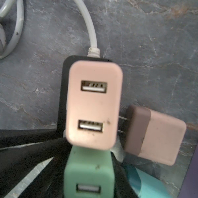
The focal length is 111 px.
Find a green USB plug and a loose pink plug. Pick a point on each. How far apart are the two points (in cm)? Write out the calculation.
Green USB plug: pixel (88, 171), depth ≈ 5.9 cm
Loose pink plug: pixel (154, 135), depth ≈ 9.7 cm
Gap across the image ≈ 5.8 cm
Depth gap = 9.7 - 5.9 = 3.8 cm
Total distance = sqrt(gap across the image^2 + depth gap^2) = sqrt(5.8^2 + 3.8^2) = 6.9 cm
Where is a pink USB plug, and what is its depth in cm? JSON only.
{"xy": [94, 104], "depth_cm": 5.3}
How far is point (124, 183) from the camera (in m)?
0.063
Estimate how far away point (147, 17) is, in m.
0.117
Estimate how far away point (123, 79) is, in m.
0.124
